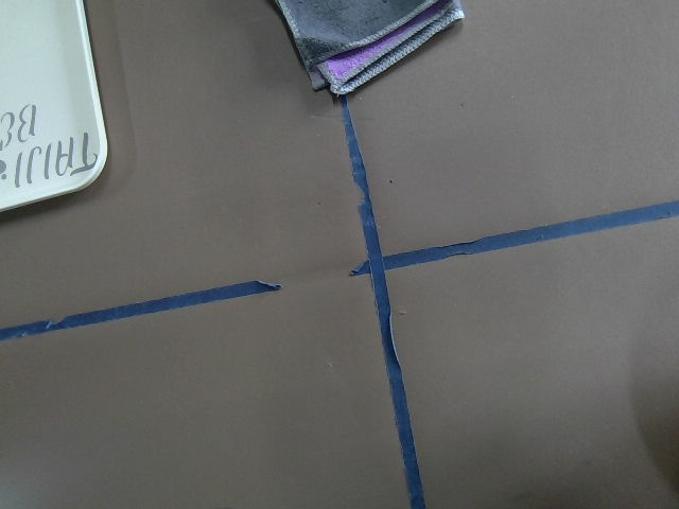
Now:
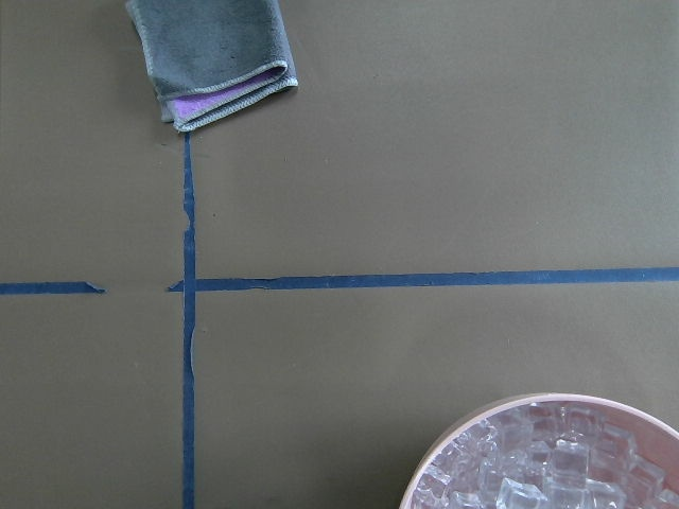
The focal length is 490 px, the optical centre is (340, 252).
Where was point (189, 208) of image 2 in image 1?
[360, 179]
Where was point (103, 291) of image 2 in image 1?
[279, 287]
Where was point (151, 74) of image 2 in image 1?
[298, 37]
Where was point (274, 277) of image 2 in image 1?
[475, 239]
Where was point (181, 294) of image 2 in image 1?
[369, 276]
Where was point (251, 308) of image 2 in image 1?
[454, 278]
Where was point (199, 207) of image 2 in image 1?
[372, 175]
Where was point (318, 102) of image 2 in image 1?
[491, 32]
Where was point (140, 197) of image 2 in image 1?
[303, 177]
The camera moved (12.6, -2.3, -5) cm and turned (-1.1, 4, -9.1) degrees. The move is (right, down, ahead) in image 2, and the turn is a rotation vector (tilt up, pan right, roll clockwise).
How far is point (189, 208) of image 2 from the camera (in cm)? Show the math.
Match in image 1: (360, 179)
Lens distortion: small
Without the rotation = (360, 179) rotated by (1.1, -4, 9.1) degrees = (338, 171)
Shift in x = 338 − 189 = 149 px
Pixels from centre = 338 − 340 = -2 px
Depth = (focal length × move right − pixels from centre × move ahead) ÷ shift = (490 × 12.6 − (-2) × (-5)) ÷ 149 = (6174 − 10) ÷ 149 = 6164 ÷ 149 = 41.4 cm
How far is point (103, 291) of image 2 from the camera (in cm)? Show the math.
Match in image 1: (279, 287)
Lens distortion: small
Without the rotation = (279, 287) rotated by (1.1, -4, 9.1) degrees = (240, 265)
Shift in x = 240 − 103 = 137 px
Pixels from centre = 240 − 340 = -100 px
Depth = (focal length × move right − pixels from centre × move ahead) ÷ shift = (490 × 12.6 − (-100) × (-5)) ÷ 137 = (6174 − 500) ÷ 137 = 5674 ÷ 137 = 41.4 cm
